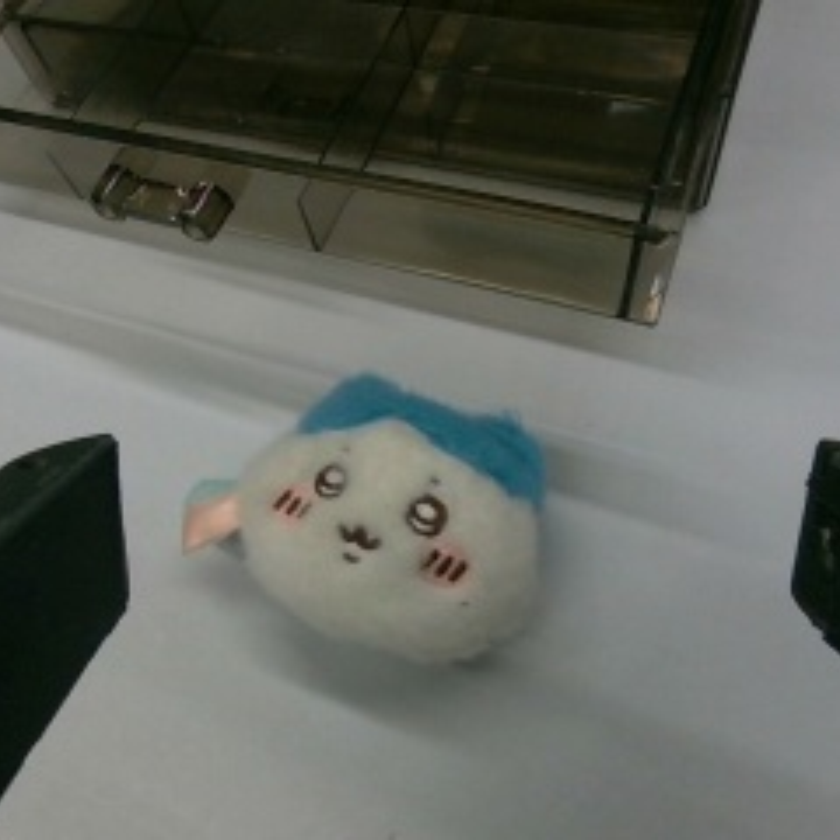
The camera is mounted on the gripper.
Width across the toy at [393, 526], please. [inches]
2.5 inches
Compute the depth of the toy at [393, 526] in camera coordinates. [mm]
142 millimetres
